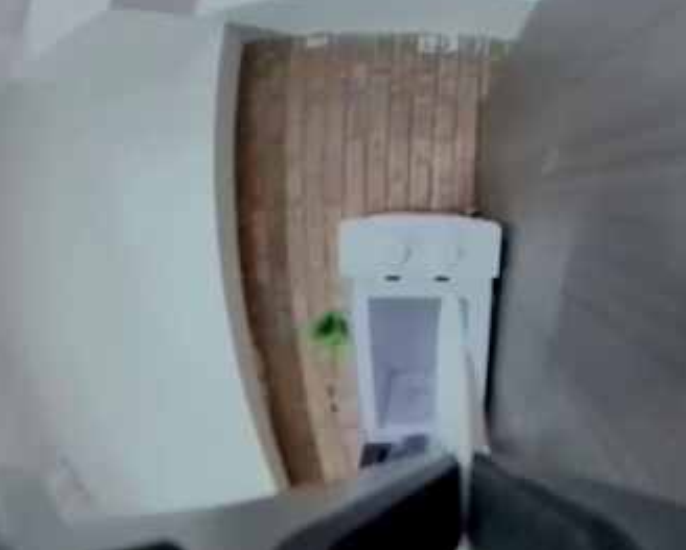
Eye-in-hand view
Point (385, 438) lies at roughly 22.5 in from the camera.
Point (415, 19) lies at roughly 27.0 in from the camera.
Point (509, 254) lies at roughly 16.4 in from the camera.
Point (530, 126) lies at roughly 12.7 in from the camera.
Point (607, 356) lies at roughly 5.9 in from the camera.
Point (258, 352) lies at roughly 42.0 in from the camera.
